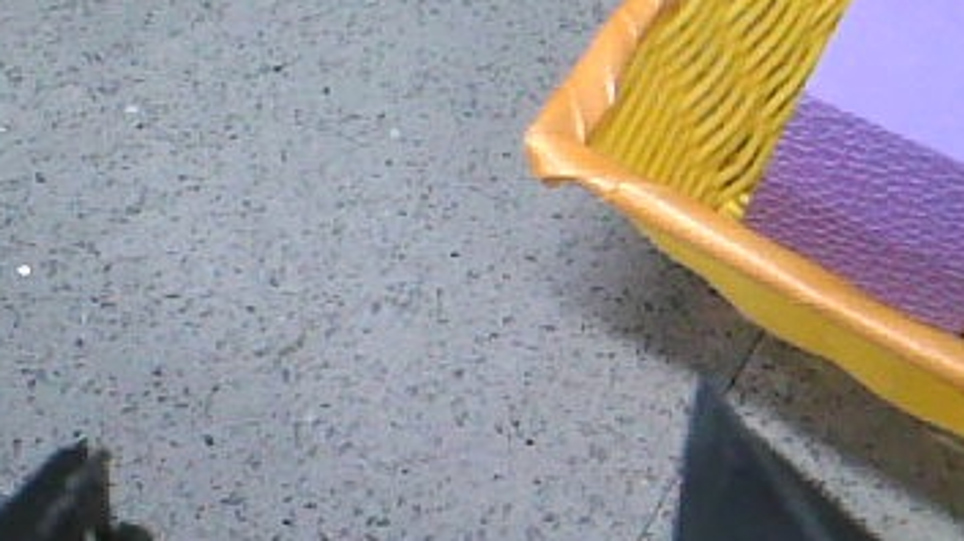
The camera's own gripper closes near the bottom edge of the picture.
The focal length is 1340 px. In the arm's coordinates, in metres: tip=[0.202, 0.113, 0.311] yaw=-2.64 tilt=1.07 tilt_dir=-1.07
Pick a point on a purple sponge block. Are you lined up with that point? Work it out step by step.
Purple sponge block: at (927, 154)
Going straight down, the gripper lands: below the picture
Offset right in the picture ~ 0.118 m
Offset up in the picture ~ 0.146 m
Picture right, in the arm's axes = (cos(yaw), sin(yaw)) = (cos(-2.64), sin(-2.64)) = (-0.877, -0.481)
Picture up, in the arm's axes = (-sin(yaw), cos(yaw)) = (0.481, -0.877)
Move = offset right * picture right + offset up * picture up = 0.118 * (-0.877, -0.481) + 0.146 * (0.481, -0.877) = (-0.033, -0.185) m
New position = tip + move = (0.202, 0.113) + (-0.033, -0.185) = (0.169, -0.072) m
Length of the move = sqrt((-0.033)**2 + (-0.185)**2) = 0.188 m
Lined up (within 0.02 m)? 0.188 >= 0.02, so no
